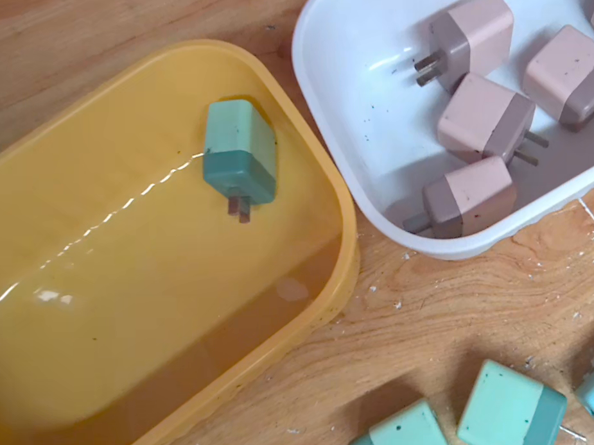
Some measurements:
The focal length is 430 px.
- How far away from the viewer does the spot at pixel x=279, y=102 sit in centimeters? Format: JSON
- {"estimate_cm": 23.4}
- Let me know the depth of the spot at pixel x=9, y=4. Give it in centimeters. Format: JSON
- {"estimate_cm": 42.7}
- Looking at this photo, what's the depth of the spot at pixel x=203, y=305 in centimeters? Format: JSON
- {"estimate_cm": 28.7}
